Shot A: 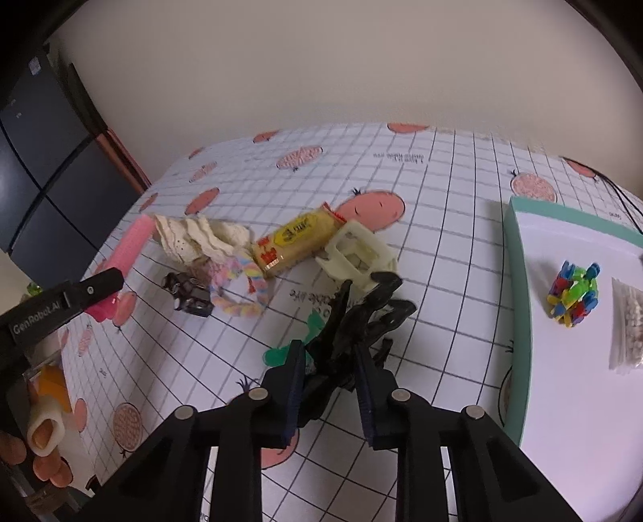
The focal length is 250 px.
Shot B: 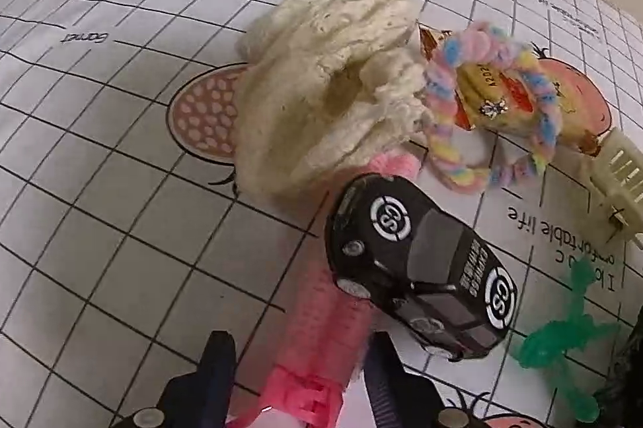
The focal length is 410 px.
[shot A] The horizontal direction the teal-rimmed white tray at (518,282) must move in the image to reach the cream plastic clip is left.
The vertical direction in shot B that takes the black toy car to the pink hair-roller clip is down.
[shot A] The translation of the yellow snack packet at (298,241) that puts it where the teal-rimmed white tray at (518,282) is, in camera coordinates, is 15.8 cm right, 3.3 cm down and 6.6 cm back.
